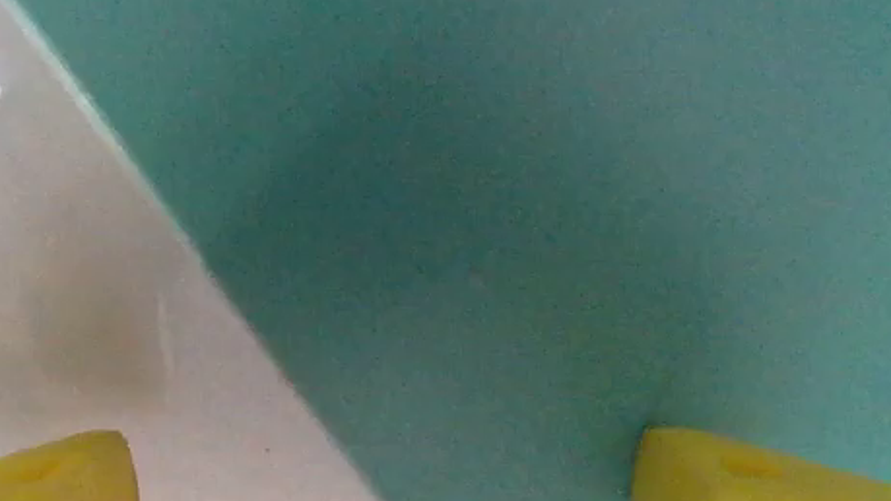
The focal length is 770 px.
The folder at (624, 10) lies to the gripper's right.
The estimated depth of the folder at (624, 10) from the camera is 8.5 cm.
